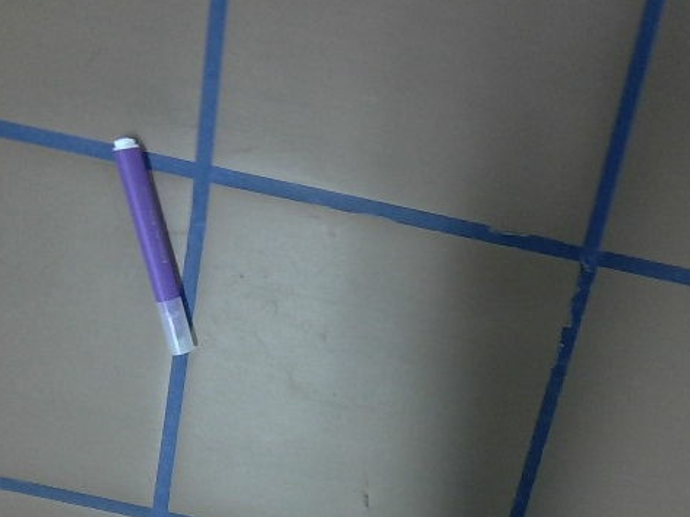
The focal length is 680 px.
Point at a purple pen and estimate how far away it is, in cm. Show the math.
Position in the image: (127, 154)
Edge pixels: (124, 138), (185, 353)
Size in pixels = sqrt((185 - 124)**2 + (353 - 138)**2) = 223 px
Real size ~ 13.6 cm
Depth = focal length * real size / size in pixels = 680 * 13.6 / 223 = 41.5 cm
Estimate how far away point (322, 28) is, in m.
0.39
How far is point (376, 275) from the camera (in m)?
0.43
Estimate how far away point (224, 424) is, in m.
0.46
